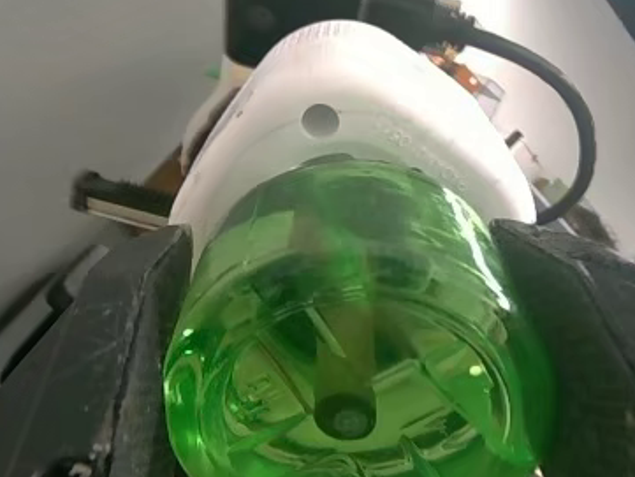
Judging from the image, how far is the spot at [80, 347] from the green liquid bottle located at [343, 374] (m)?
0.030 metres
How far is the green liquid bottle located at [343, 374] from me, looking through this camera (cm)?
8.3 centimetres
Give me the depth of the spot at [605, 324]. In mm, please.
73 millimetres
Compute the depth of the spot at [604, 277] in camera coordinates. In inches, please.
3.1 inches
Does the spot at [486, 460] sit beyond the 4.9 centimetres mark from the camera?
Yes
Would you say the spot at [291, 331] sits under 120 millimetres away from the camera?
Yes
